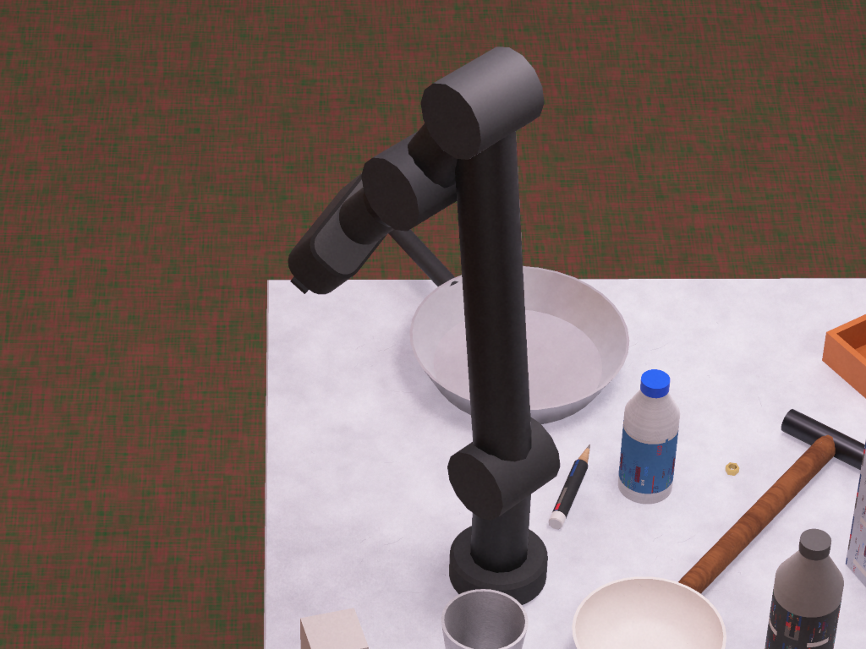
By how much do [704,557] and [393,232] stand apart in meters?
0.574

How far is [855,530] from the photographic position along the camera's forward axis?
304.8 centimetres

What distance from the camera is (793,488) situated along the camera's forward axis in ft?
10.309

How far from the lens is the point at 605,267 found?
14.571 ft

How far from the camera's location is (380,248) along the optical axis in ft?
14.639

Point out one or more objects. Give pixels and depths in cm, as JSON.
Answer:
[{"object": "hammer", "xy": [777, 493], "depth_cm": 312.9}, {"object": "bottle", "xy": [649, 441], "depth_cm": 309.0}]

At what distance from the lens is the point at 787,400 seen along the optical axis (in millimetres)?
3278

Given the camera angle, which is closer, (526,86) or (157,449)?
(526,86)

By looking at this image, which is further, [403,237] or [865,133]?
[865,133]

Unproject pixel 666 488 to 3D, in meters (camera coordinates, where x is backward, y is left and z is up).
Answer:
(-3.145, -0.245, -0.171)

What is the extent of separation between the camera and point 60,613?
388.0 cm

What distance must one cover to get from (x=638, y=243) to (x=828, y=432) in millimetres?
1310

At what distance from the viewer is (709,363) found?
332.0cm

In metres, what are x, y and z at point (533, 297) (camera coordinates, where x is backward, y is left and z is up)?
(-3.372, -0.112, 0.030)

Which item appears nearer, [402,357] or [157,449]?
[402,357]

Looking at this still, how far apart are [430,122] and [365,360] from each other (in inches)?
25.08

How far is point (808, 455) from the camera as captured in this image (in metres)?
3.174

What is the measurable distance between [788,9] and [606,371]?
181.2cm
